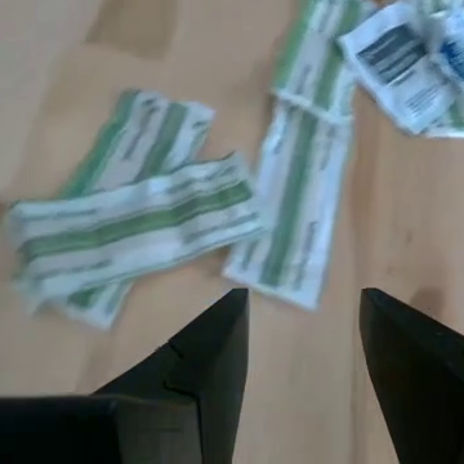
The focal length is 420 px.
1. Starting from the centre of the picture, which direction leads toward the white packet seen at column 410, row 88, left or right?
right
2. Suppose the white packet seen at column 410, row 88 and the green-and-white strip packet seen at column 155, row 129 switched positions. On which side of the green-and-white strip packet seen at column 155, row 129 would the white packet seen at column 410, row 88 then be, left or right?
left
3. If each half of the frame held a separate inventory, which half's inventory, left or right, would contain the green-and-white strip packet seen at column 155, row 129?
left
